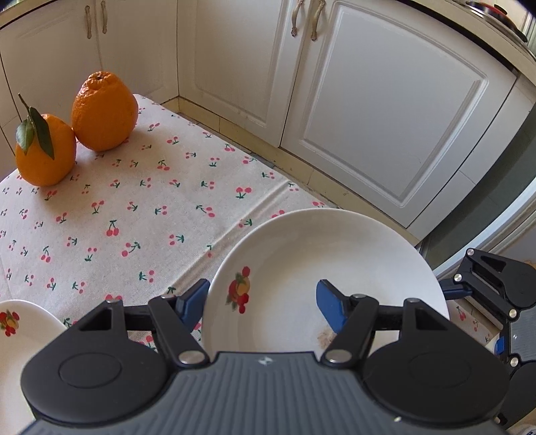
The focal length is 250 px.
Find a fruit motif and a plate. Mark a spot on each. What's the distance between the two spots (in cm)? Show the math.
Fruit motif: at (239, 289), depth ≈ 15.0 cm
Plate: at (261, 299), depth ≈ 15.7 cm
Difference across the image ≈ 1.6 cm
Depth difference = 15.7 - 15.0 = 0.7 cm
Total distance = sqrt(difference across the image^2 + depth difference^2) = sqrt(1.6^2 + 0.7^2) = 1.7 cm
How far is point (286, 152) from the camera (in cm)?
97.1
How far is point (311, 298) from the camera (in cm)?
16.6
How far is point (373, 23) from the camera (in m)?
0.448
